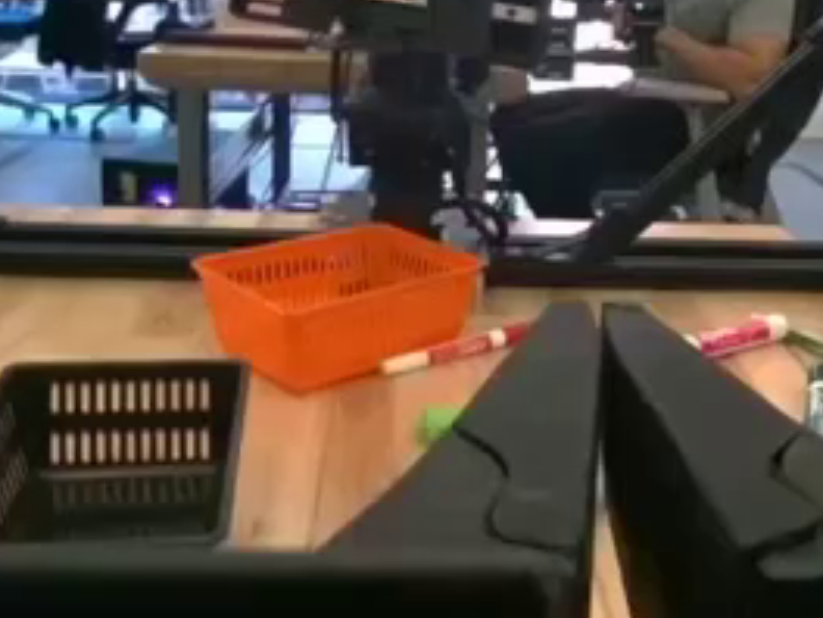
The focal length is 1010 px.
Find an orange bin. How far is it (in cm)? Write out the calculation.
Position in the image: (353, 319)
Opposite edges: (216, 330), (479, 279)
Apparent size = sqrt((479 - 216)^2 + (330 - 279)^2) = 268 px
Actual size ≈ 16.3 cm
Depth = focal length * actual size / apparent size = 1010 * 16.3 / 268 = 61.4 cm
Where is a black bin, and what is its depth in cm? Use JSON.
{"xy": [98, 444], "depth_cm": 48.0}
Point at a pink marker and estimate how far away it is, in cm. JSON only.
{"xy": [762, 332], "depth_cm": 67.6}
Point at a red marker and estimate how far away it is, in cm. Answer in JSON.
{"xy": [450, 351], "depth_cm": 62.9}
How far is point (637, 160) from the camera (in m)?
2.368
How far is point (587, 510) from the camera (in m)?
0.064
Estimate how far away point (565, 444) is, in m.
0.072
